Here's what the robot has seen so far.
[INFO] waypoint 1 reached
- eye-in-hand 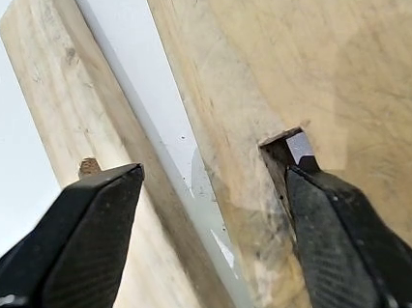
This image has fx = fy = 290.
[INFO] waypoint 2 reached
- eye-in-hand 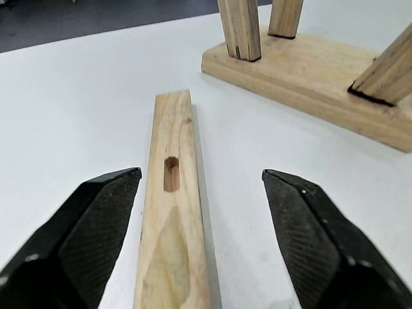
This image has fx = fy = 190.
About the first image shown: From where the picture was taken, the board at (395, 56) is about 9.6 centimeters away.
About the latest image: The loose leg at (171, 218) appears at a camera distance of 12.8 centimeters.
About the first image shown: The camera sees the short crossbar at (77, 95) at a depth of 13.8 centimeters.
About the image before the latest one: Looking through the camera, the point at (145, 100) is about 14.8 centimeters away.
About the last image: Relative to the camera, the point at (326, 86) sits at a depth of 20.1 centimeters.
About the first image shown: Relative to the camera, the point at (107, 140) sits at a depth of 12.9 centimeters.
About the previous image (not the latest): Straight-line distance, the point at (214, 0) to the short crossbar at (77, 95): 7.4 centimeters.
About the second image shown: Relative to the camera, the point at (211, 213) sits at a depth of 15.0 centimeters.
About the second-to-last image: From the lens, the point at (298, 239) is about 8.3 centimeters away.
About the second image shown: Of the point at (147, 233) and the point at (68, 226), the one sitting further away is the point at (147, 233).
